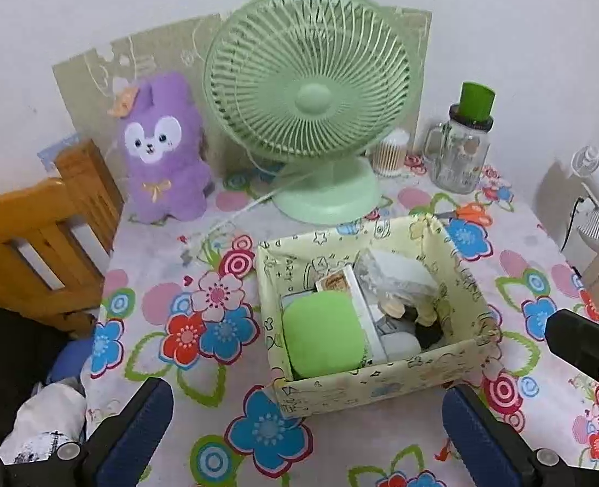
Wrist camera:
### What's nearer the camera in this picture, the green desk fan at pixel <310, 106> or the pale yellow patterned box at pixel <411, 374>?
The pale yellow patterned box.

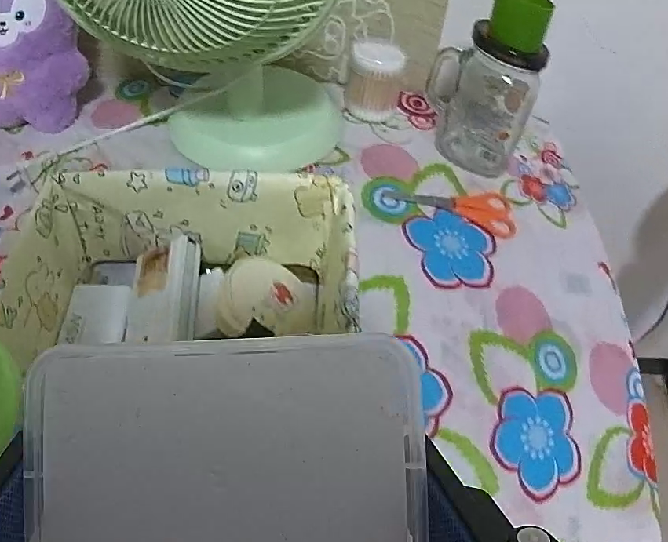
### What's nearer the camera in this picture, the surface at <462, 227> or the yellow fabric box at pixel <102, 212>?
The yellow fabric box at pixel <102, 212>.

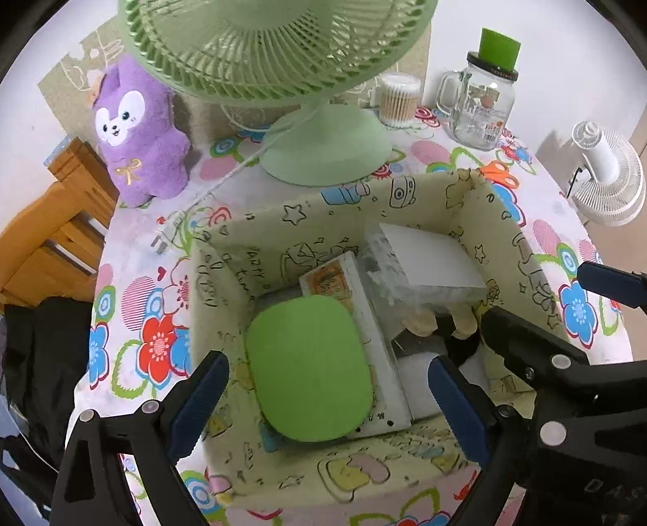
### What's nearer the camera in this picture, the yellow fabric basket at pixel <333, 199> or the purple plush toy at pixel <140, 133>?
The yellow fabric basket.

